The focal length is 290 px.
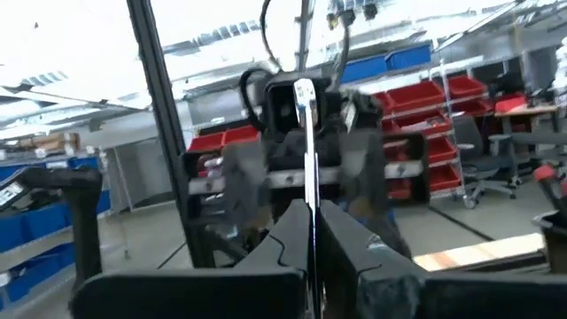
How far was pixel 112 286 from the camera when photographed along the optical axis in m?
0.034

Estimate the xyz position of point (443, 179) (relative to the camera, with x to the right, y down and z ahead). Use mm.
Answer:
(1813, 211, 3241)

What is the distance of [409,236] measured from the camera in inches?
110.18

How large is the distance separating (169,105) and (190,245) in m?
0.270

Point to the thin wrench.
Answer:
(308, 151)

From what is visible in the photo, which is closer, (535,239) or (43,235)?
(535,239)

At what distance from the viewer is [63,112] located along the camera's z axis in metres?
4.098

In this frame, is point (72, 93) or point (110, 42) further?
point (72, 93)

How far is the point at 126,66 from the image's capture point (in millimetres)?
3738

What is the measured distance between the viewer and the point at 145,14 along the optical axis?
1.696ft

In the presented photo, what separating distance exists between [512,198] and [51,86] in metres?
5.817

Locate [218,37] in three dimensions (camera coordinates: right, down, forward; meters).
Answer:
(-0.841, -1.573, 3.638)

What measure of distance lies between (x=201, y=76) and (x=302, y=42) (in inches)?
64.51

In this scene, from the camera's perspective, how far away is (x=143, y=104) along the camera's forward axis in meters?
4.202

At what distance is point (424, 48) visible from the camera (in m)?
3.279

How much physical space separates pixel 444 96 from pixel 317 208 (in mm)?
3751

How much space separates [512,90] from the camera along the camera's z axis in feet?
11.567
